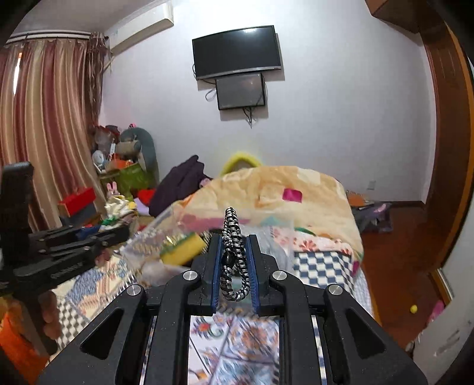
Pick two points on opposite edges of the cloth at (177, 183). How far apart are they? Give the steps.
Actual size ~ 37.5 cm
Edge pixels: (150, 201), (204, 167)
Apparent size = sqrt((204 - 150)**2 + (201 - 167)**2) = 64 px
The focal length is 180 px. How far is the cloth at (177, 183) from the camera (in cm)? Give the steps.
Depth = focal length * actual size / apparent size = 180 * 37.5 / 64 = 105.5 cm
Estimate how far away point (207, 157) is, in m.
1.708
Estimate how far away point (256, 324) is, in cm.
19.9
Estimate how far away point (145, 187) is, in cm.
173.5
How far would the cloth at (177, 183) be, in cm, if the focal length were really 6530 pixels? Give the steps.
Depth = focal length * actual size / apparent size = 6530 * 37.5 / 64 = 3826.2 cm
